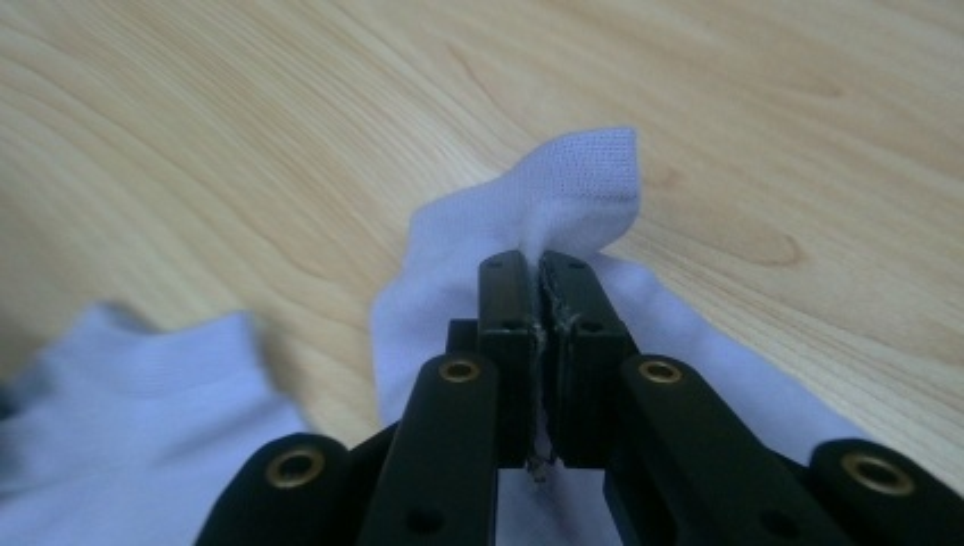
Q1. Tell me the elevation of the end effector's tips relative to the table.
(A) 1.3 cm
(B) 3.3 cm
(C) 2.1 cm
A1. (B)

